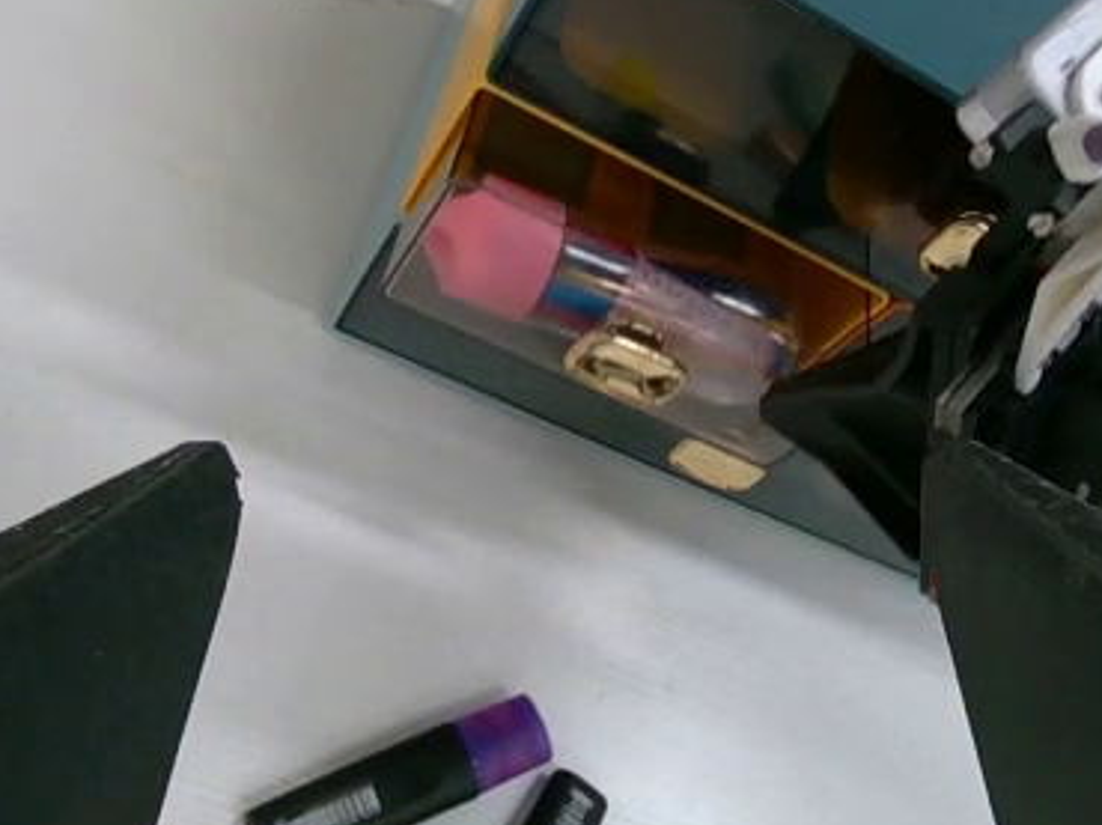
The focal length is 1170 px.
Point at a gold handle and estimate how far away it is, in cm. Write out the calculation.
Location: (632, 358)
Endpoints: (583, 340), (681, 390)
Apparent span = sqrt((681 - 583)^2 + (390 - 340)^2) = 110 px
True span: about 3.8 cm
Distance from the camera = focal length * true span / apparent span = 1170 * 3.8 / 110 = 40.4 cm
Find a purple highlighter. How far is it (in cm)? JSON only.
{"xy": [400, 784], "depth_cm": 37.7}
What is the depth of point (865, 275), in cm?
40.3
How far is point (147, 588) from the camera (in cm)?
12.4
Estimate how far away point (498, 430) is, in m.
0.487
